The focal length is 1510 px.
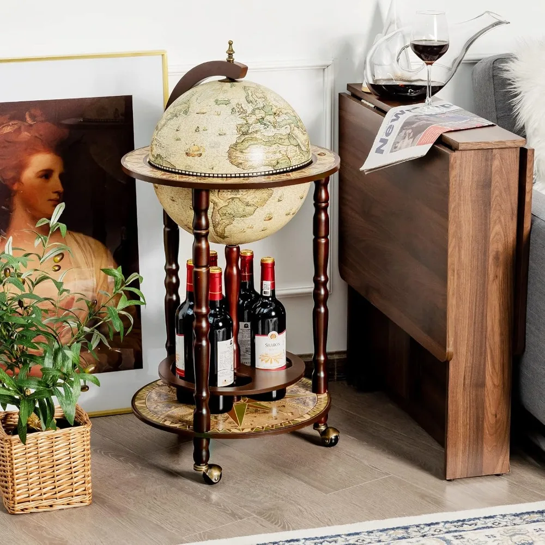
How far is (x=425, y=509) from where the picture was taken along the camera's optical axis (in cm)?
365

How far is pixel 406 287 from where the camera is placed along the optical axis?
396 centimetres

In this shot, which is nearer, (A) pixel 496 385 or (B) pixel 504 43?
(A) pixel 496 385

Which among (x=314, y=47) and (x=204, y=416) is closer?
(x=204, y=416)

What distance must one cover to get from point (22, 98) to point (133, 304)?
640 millimetres

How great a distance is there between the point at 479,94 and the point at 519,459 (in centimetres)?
115

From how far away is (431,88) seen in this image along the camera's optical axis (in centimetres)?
413

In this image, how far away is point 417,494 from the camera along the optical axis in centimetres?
377

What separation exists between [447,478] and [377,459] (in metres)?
0.29

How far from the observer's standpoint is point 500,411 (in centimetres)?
383

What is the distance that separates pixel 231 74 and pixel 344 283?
1395 mm

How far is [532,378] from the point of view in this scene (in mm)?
3806

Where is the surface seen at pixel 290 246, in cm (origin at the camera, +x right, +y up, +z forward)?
(6, 8, 477)

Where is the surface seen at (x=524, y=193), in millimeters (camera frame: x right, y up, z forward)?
(594, 186, 3565)

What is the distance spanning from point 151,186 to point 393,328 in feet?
2.77

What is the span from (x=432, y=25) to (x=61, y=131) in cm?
112

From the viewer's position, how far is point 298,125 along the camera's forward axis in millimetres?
3690

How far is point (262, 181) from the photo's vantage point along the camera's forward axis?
11.3 ft

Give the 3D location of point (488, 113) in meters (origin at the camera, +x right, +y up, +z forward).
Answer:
(0.64, 0.47, 4.50)

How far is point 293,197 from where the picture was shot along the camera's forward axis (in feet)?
12.2

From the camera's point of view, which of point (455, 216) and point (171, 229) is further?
point (171, 229)
